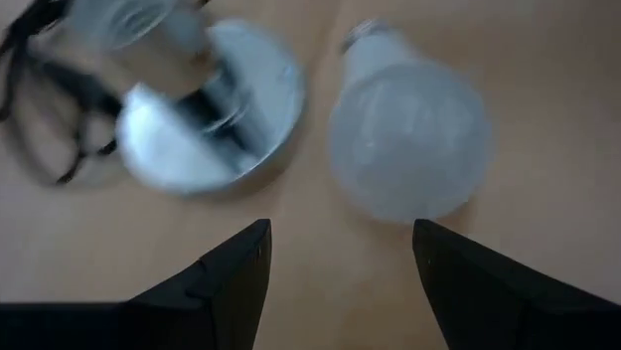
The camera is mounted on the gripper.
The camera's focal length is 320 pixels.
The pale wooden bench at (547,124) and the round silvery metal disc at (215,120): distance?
About 15.6 cm.

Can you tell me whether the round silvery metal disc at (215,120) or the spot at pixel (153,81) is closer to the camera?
The spot at pixel (153,81) is in front.

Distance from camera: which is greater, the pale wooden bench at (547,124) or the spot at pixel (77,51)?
That would be the spot at pixel (77,51).

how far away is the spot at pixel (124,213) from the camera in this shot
Roughly 17.2 cm from the viewpoint.

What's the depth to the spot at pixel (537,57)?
That's 15.9 cm.

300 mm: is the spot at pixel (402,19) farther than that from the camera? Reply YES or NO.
NO

